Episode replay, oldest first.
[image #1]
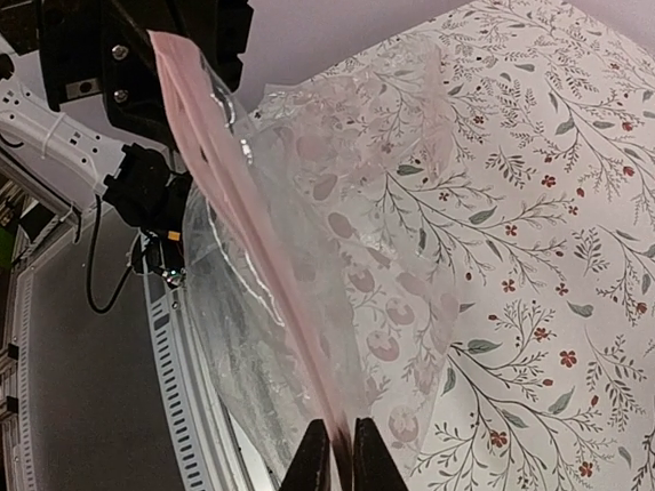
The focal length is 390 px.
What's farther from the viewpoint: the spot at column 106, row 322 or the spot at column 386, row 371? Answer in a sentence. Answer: Between the spot at column 386, row 371 and the spot at column 106, row 322, the one that lies farther from the camera is the spot at column 106, row 322.
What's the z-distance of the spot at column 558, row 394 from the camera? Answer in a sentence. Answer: The picture puts the spot at column 558, row 394 at a depth of 29 cm.
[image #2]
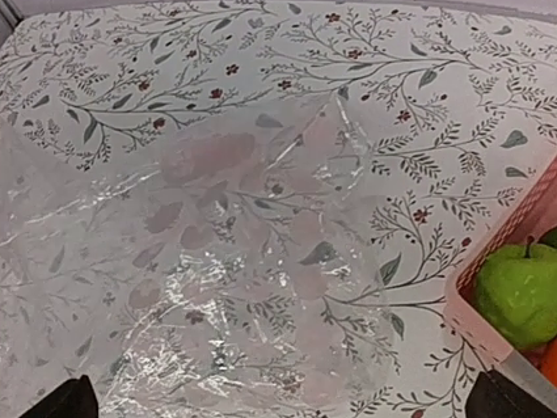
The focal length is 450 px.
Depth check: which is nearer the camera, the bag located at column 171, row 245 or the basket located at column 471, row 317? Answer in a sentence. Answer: Between the bag located at column 171, row 245 and the basket located at column 471, row 317, the one more in the foreground is the basket.
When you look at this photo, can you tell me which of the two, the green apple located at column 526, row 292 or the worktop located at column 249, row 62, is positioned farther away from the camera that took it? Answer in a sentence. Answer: Out of the green apple located at column 526, row 292 and the worktop located at column 249, row 62, the one further from the camera is the worktop.
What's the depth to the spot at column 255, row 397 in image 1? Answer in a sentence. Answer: Seen from the camera, the spot at column 255, row 397 in image 1 lies at a depth of 39 cm.
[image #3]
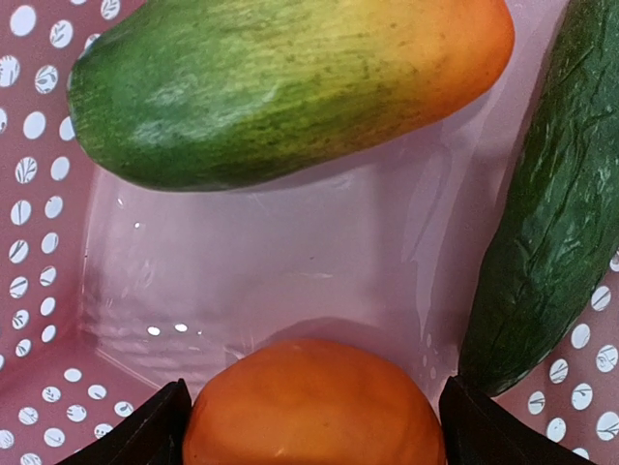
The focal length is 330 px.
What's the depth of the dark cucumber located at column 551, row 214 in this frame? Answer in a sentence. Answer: The estimated depth of the dark cucumber located at column 551, row 214 from the camera is 7 cm.
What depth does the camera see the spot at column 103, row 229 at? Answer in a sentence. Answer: The camera's distance to the spot at column 103, row 229 comes out to 12 cm.
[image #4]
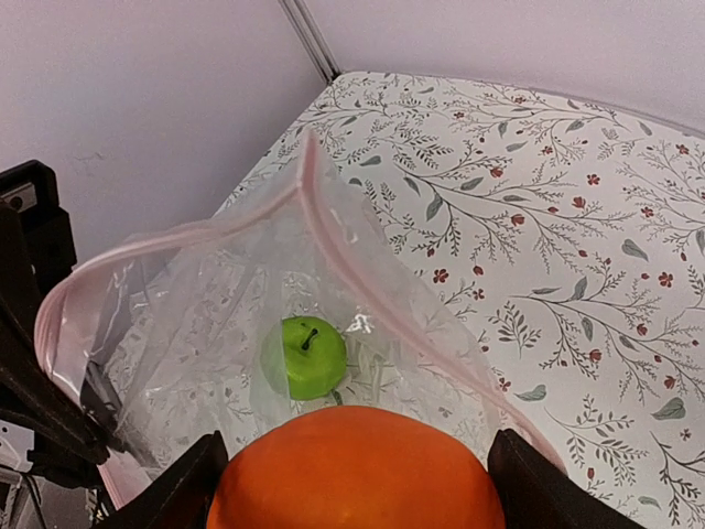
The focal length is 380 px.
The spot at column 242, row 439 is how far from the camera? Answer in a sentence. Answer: The z-distance from the camera to the spot at column 242, row 439 is 35 cm.
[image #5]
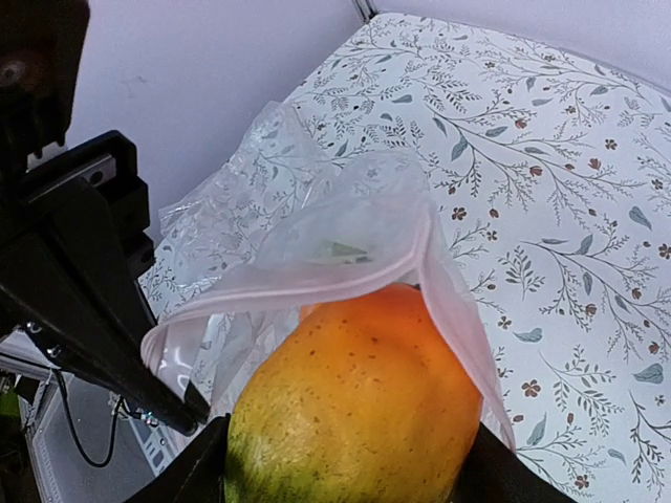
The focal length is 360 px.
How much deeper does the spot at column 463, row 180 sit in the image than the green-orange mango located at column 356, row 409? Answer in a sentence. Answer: Measured from the camera, the spot at column 463, row 180 sits behind the green-orange mango located at column 356, row 409 by 32 cm.
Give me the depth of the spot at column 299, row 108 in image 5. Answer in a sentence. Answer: The spot at column 299, row 108 in image 5 sits 57 cm from the camera.
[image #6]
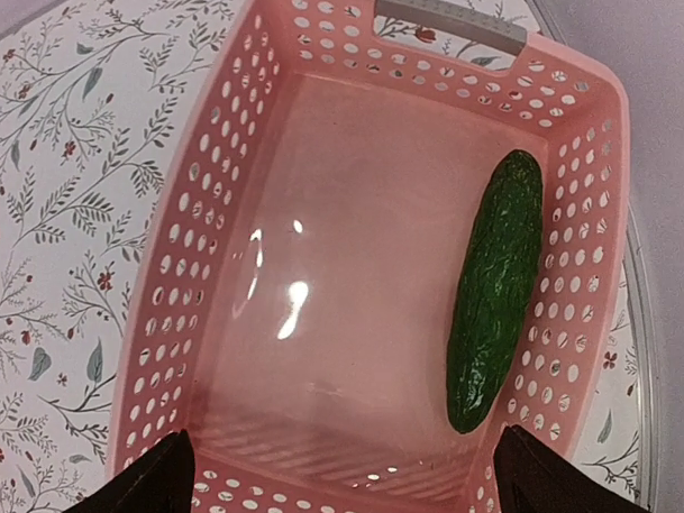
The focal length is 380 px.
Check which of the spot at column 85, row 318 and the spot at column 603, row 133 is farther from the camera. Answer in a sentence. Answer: For the spot at column 85, row 318 versus the spot at column 603, row 133, the deeper object is the spot at column 85, row 318.
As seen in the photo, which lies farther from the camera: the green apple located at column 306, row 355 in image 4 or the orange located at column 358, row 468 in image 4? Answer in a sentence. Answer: Of the green apple located at column 306, row 355 in image 4 and the orange located at column 358, row 468 in image 4, the one farther from the camera is the green apple.
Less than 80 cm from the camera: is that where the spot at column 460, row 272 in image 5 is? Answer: Yep.
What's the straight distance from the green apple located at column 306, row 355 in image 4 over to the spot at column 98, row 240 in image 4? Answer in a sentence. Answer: distance from the green apple located at column 306, row 355 in image 4 to the spot at column 98, row 240 in image 4 is roughly 41 cm
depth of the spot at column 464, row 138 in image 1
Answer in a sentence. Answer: The spot at column 464, row 138 in image 1 sits 45 cm from the camera.
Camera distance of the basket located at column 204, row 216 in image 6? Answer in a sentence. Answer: The camera sees the basket located at column 204, row 216 in image 6 at a depth of 19 cm.
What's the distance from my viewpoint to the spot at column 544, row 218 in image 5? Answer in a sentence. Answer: The camera's distance to the spot at column 544, row 218 in image 5 comes out to 33 cm.
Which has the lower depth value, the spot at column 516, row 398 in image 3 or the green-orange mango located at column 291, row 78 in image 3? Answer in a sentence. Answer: In the depth comparison of the spot at column 516, row 398 in image 3 and the green-orange mango located at column 291, row 78 in image 3, the closer one is the green-orange mango located at column 291, row 78 in image 3.
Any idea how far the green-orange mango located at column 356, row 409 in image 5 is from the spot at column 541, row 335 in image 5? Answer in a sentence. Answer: The real-world distance between the green-orange mango located at column 356, row 409 in image 5 and the spot at column 541, row 335 in image 5 is approximately 29 cm.
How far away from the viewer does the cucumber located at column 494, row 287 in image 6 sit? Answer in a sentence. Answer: Seen from the camera, the cucumber located at column 494, row 287 in image 6 lies at a depth of 19 cm.
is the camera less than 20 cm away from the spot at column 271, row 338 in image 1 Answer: Nope.
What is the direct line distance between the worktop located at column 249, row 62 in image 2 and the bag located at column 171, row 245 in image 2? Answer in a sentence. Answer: A straight line from the worktop located at column 249, row 62 in image 2 to the bag located at column 171, row 245 in image 2 would be 24 cm long.
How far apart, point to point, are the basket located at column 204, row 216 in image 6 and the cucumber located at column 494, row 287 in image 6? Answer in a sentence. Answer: As the crow flies, the basket located at column 204, row 216 in image 6 to the cucumber located at column 494, row 287 in image 6 is 16 cm.
